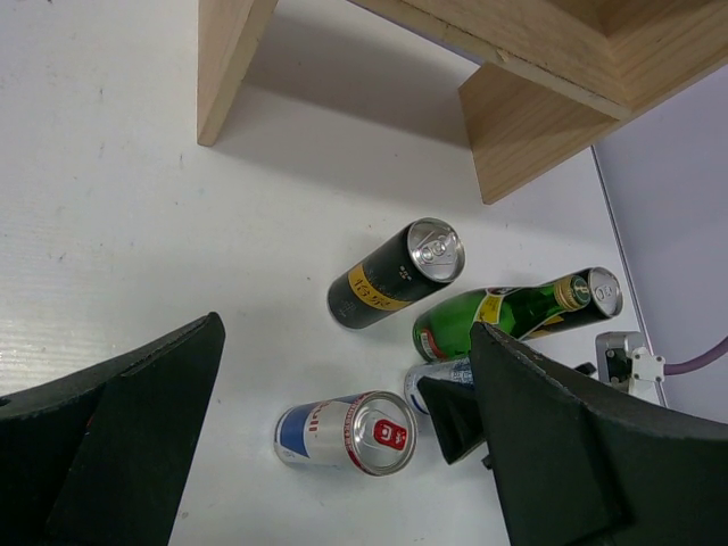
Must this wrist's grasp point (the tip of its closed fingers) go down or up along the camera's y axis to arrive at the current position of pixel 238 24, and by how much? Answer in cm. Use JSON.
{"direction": "up", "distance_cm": 19.7}

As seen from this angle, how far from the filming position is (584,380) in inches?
3.71

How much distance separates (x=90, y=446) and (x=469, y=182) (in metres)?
0.598

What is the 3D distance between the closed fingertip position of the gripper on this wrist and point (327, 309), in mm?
294

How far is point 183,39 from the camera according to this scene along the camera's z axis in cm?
45.0

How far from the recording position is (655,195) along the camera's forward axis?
0.817 meters

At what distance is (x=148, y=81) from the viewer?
0.416m

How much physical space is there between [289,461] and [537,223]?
508mm

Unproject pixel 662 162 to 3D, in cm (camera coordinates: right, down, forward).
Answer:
(55.3, -21.0, 81.1)

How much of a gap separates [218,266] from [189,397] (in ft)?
0.951

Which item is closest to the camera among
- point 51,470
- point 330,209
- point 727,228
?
point 51,470

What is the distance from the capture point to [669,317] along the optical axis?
0.774m

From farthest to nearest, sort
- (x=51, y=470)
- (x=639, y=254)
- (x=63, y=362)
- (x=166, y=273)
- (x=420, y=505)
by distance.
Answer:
(x=639, y=254), (x=420, y=505), (x=166, y=273), (x=63, y=362), (x=51, y=470)

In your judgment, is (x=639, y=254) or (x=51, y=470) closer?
(x=51, y=470)

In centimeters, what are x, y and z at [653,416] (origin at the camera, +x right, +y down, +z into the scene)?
(4.7, 2.3, 7.2)

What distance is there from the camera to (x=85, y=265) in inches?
13.49

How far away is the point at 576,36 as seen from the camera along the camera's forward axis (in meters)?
0.437

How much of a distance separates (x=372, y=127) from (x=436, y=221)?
0.252 meters

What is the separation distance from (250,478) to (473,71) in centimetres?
66.6

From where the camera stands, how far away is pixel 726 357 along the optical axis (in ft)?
2.289

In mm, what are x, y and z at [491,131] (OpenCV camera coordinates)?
(180, -200, 615)

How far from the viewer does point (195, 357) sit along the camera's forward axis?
0.126 metres

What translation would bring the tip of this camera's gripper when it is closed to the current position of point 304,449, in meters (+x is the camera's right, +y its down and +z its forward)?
(-0.037, 0.110, 0.176)

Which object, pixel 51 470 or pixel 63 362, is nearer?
pixel 51 470

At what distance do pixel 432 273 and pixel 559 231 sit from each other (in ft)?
1.496

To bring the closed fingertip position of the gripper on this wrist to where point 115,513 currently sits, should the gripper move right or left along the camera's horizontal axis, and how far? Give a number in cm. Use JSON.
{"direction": "left", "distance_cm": 4.3}

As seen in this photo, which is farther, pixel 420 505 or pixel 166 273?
pixel 420 505
